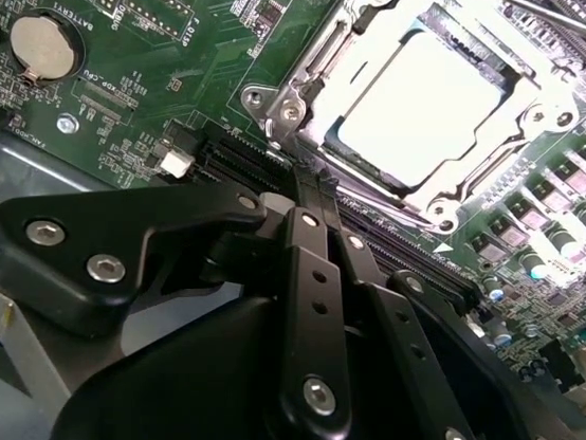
Operator: Which of these two is further from the camera: the spot at column 66, row 255, the spot at column 110, row 83?
A) the spot at column 66, row 255
B) the spot at column 110, row 83
Robot: B
Operator: Which is nearer to us in this shot, the spot at column 513, row 41 or the spot at column 17, row 209?
A) the spot at column 17, row 209
B) the spot at column 513, row 41
Robot: A
Operator: How far from the thin locking lever near column 533, row 11 is the cpu cover near column 301, row 83?
A) 5 cm
B) 7 cm
Robot: B
